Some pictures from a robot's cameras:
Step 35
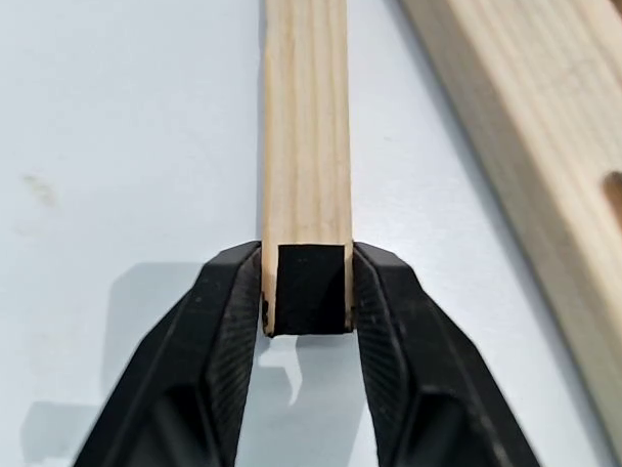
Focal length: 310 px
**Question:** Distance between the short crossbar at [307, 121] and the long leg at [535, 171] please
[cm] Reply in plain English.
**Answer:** About 7.6 cm.

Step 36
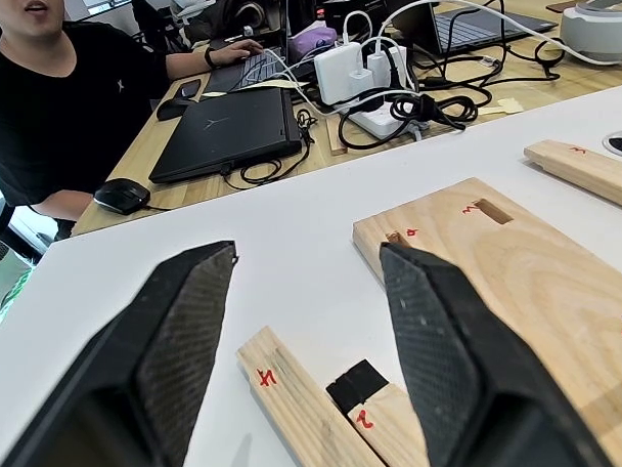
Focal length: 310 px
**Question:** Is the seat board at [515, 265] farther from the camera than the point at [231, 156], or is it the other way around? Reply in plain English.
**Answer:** It would be the point at [231, 156].

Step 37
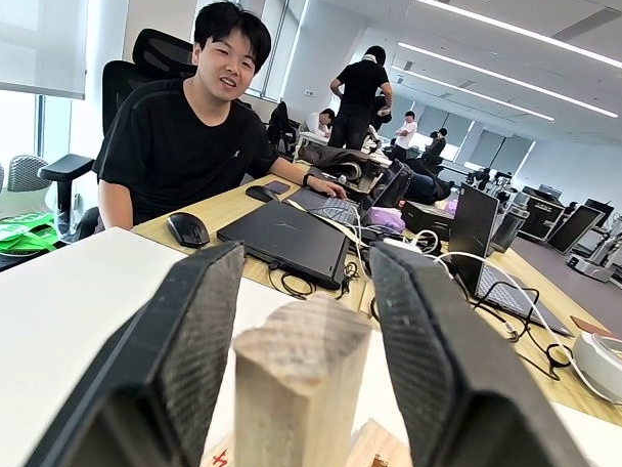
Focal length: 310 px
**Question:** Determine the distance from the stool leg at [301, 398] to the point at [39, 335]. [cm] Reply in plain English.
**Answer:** The distance is about 34.1 cm.

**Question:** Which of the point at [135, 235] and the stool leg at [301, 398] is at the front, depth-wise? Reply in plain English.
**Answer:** The closer one is the stool leg at [301, 398].

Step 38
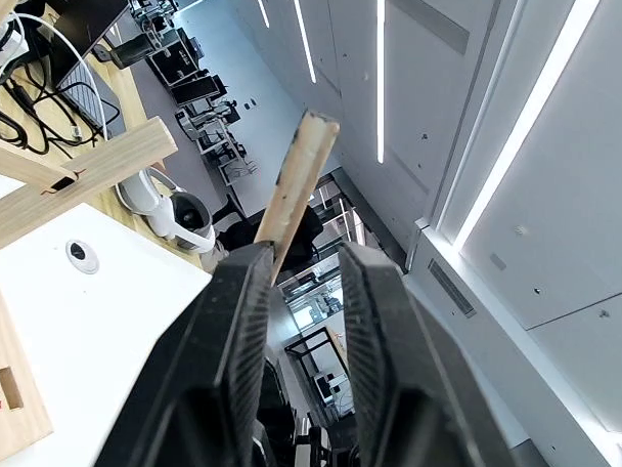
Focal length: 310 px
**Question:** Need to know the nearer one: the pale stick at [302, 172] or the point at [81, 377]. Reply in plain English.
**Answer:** That's the pale stick at [302, 172].

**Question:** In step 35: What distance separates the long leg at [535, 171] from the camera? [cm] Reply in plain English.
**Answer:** Somewhere near 10.1 cm.

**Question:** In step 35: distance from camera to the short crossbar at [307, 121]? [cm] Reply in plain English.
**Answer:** Maybe 10.4 cm.

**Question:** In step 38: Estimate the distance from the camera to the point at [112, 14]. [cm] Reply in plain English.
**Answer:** Approximately 63.7 cm.

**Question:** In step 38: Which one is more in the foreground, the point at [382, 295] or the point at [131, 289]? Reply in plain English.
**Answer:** That's the point at [382, 295].

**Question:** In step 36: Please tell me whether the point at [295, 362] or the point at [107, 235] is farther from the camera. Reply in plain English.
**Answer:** The point at [107, 235].

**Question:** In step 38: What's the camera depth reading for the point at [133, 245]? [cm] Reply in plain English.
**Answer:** That's 60.9 cm.

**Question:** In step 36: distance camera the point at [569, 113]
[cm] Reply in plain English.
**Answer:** About 40.8 cm.

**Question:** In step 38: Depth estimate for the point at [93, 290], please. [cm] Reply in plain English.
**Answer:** I'd say 44.4 cm.

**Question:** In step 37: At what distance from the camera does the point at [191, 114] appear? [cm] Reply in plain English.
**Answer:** Approximately 91.8 cm.

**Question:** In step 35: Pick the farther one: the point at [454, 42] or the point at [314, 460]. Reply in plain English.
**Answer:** The point at [454, 42].

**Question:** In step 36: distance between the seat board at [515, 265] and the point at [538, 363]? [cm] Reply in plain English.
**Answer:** The distance is about 21.5 cm.

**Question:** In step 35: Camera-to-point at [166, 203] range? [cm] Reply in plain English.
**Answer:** That's 10.9 cm.

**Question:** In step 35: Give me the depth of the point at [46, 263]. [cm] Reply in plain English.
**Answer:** Roughly 10.3 cm.

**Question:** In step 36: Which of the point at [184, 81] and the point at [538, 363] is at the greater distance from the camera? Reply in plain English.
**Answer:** The point at [184, 81] is the more distant one.

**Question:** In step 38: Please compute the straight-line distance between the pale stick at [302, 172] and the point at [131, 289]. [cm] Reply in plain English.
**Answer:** ~53.3 cm

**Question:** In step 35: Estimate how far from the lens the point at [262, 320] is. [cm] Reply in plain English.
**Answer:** 9.3 cm.

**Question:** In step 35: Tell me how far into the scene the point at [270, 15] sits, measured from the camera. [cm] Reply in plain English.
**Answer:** Approximately 10.9 cm.

